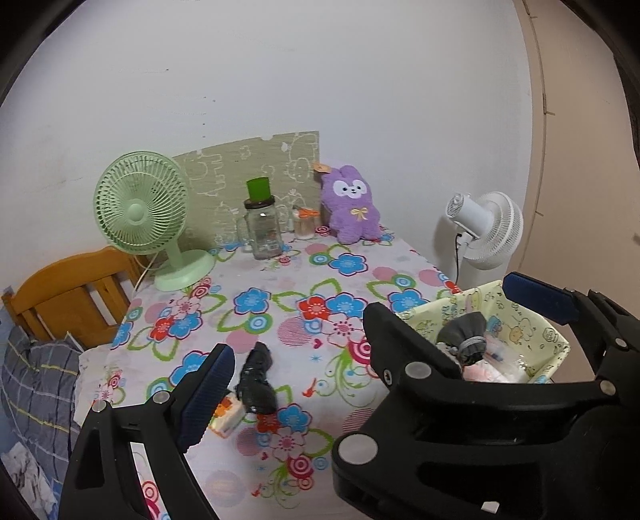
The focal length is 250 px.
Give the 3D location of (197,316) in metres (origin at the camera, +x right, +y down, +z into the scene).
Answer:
(-0.237, 0.070, 0.422)

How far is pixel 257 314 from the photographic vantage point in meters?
0.421

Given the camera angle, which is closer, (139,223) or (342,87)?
(139,223)

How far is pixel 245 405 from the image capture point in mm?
245

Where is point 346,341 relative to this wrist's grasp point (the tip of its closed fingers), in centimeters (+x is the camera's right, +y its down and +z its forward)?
(3.6, 5.7, 22.8)

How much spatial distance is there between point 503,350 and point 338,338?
0.238 meters

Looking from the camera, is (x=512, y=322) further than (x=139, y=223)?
No

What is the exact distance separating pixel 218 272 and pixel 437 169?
0.776 m

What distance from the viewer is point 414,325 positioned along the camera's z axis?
10.56 inches

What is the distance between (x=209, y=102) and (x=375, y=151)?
49.2 cm

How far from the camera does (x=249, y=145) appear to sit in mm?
554

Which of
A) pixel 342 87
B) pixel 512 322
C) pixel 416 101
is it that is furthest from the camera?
pixel 416 101

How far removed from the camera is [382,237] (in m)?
0.642

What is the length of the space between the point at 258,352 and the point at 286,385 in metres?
0.058

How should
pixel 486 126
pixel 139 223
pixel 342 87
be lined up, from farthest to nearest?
pixel 486 126 > pixel 342 87 > pixel 139 223

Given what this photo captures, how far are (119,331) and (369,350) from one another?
0.505m

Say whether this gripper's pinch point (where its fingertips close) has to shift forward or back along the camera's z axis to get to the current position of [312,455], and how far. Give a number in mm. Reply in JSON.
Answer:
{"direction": "forward", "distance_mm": 90}

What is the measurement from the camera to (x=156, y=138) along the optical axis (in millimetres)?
453

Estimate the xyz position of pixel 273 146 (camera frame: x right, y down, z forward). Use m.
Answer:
(-0.129, -0.353, 0.575)

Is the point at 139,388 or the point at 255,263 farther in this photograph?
the point at 255,263

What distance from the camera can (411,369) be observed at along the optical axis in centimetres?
6.1

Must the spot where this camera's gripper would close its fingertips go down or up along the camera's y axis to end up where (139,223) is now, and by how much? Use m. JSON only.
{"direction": "up", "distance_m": 0.139}

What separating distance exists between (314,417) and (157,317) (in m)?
0.380

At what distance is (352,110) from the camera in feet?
1.874

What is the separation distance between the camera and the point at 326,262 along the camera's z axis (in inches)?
21.71

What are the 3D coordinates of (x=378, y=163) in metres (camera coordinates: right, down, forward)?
(0.170, -0.353, 0.680)

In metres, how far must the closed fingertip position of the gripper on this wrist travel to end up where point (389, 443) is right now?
0.087
